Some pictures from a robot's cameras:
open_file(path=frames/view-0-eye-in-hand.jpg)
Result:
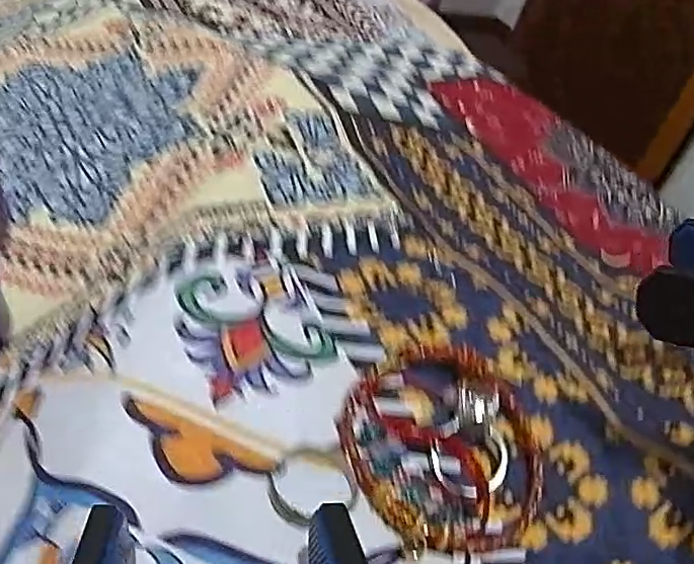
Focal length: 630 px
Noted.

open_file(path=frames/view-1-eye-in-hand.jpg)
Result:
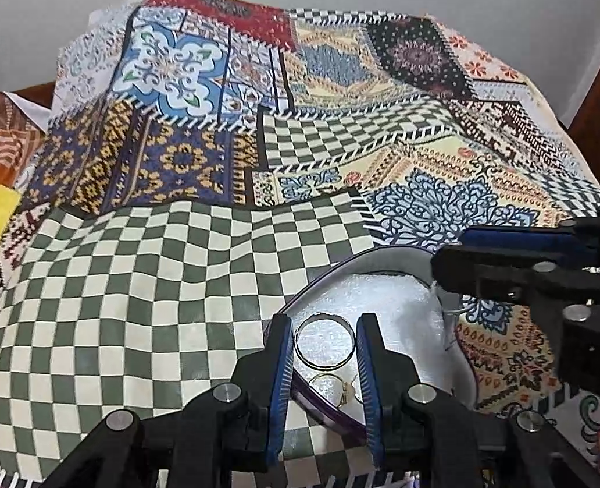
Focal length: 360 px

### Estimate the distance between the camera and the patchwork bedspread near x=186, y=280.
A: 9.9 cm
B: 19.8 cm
B

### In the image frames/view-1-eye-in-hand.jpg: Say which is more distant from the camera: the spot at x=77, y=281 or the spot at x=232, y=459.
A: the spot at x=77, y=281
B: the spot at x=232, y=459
A

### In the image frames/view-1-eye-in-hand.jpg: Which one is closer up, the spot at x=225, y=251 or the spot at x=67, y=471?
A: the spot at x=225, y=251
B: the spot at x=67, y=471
B

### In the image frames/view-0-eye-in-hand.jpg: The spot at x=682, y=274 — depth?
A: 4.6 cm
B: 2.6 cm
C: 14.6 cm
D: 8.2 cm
C

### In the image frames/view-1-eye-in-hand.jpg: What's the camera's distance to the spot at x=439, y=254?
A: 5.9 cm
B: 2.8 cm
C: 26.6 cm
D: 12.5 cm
D

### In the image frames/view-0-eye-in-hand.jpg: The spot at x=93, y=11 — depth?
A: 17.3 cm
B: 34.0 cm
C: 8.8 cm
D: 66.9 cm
B

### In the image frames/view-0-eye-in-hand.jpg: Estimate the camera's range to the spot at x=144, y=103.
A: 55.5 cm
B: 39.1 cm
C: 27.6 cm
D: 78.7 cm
C

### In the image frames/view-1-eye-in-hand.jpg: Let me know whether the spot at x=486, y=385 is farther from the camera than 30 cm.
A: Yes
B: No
B

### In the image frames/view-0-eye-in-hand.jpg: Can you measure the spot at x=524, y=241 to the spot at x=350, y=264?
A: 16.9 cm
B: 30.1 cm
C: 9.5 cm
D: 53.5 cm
C

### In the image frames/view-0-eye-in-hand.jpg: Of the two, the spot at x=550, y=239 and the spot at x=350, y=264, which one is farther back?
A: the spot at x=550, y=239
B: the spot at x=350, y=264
A

